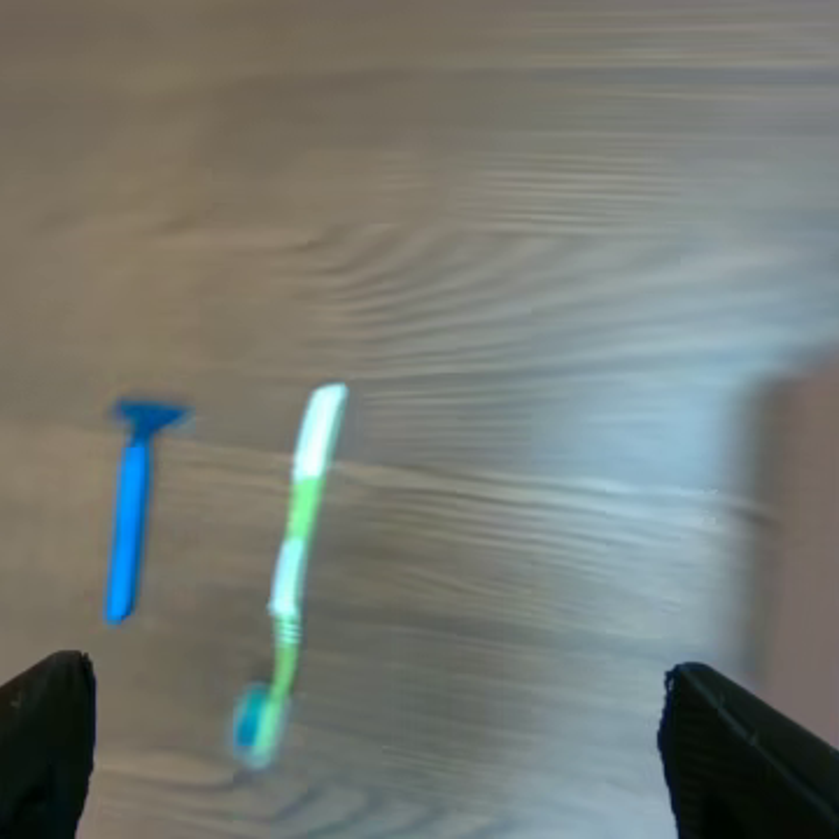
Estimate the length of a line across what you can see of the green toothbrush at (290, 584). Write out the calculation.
True size ≈ 19.6 cm
Edge pixels: (249, 764), (336, 385)
Size in the image = sqrt((336 - 249)^2 + (764 - 385)^2) = 389 px
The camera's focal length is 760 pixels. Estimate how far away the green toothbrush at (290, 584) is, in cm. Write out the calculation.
Distance from the camera = focal length * true size / size in the image = 760 * 19.6 / 389 = 38.3 cm
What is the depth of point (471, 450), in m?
0.377
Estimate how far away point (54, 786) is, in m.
0.084
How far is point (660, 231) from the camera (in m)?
0.372
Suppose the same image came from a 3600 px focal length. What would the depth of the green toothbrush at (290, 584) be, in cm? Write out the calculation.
Distance from the camera = focal length * true size / size in the image = 3600 * 19.6 / 389 = 181.4 cm
